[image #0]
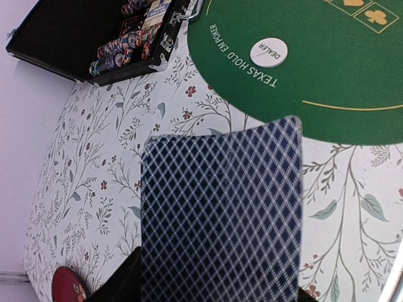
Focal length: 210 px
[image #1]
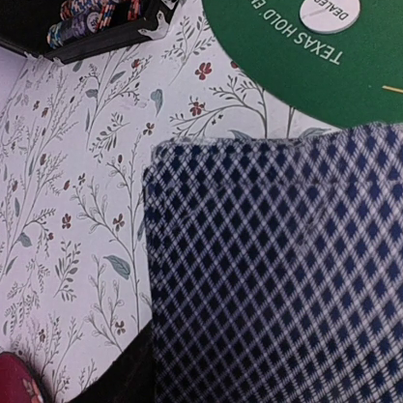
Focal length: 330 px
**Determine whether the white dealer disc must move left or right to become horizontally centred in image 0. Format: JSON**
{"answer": "left"}

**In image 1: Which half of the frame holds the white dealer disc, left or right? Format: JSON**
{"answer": "right"}

